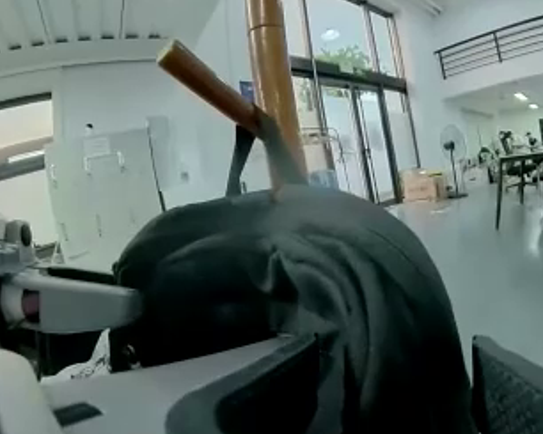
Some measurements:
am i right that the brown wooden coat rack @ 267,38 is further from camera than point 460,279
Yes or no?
no

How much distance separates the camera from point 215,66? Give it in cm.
It's roughly 313.8 cm from the lens.

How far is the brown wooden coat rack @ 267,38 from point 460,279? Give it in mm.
That's roughly 1906 mm.

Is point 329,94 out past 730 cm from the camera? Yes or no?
no

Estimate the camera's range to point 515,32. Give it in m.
Roughly 3.016 m from the viewpoint.

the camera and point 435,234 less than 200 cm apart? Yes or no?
no

